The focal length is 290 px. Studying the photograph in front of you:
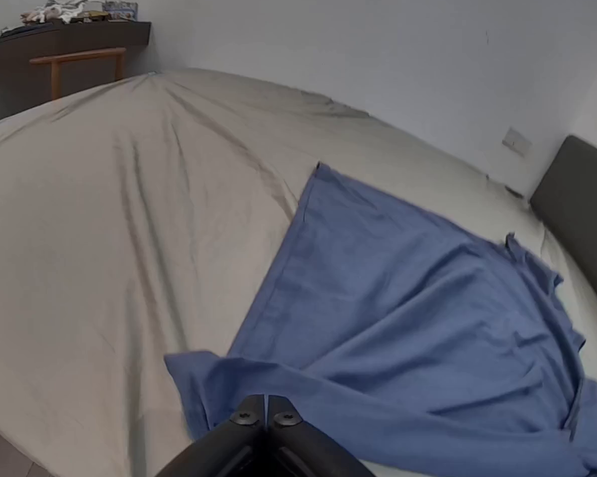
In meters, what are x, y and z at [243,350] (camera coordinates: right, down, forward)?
(-0.042, 0.087, 0.208)

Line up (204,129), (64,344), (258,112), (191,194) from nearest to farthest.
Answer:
(64,344)
(191,194)
(204,129)
(258,112)

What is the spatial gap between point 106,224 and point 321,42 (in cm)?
130.2

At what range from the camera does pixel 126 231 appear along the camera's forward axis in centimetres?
26.7

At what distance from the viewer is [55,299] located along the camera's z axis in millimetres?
179

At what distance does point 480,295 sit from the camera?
1.172 ft

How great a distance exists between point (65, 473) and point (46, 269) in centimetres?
18.4

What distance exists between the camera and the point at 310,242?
340 millimetres

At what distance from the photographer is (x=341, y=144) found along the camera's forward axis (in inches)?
28.40

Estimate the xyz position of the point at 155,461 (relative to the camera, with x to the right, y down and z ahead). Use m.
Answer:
(-0.085, 0.135, 0.122)

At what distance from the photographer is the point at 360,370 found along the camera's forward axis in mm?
216

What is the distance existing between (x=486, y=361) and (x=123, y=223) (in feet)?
1.430

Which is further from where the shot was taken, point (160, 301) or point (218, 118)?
point (218, 118)

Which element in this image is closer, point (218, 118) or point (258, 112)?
point (218, 118)

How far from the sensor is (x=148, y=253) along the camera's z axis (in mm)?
253

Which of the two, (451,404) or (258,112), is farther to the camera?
(258,112)

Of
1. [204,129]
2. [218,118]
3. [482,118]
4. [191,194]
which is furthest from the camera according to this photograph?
[482,118]

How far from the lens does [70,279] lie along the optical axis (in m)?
0.199

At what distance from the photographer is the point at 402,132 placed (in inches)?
49.00

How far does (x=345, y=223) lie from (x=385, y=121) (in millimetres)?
1130

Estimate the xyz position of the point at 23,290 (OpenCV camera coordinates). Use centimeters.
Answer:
(-24.1, 3.9, 17.0)

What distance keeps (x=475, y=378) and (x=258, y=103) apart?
89.1 cm

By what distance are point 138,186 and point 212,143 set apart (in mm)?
200
